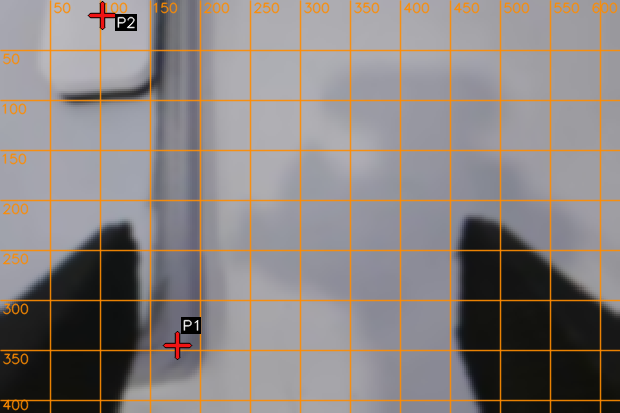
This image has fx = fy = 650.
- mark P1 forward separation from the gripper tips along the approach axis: 4.9in
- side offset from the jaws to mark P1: left 2.0in
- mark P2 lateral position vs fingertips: left 4.2in
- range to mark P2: 14.8in
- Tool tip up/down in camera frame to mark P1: down
